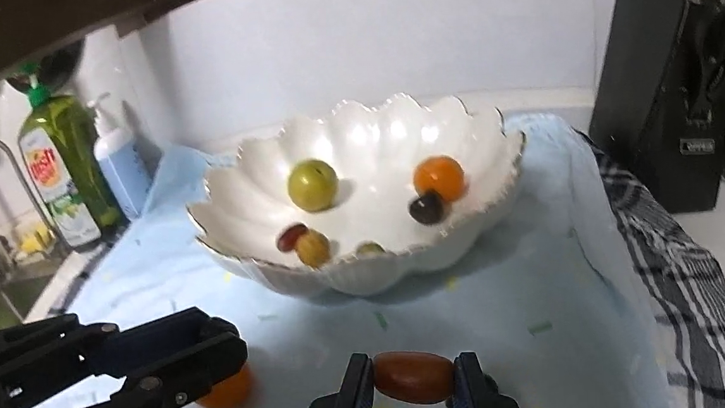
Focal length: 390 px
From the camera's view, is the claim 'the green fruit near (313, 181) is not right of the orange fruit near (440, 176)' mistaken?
No.

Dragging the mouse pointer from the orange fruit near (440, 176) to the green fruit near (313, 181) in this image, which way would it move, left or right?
Left.

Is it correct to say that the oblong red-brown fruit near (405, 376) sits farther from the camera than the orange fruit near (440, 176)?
No.

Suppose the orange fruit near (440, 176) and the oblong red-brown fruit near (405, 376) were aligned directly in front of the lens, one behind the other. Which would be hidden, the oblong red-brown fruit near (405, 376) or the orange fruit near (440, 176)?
The orange fruit.

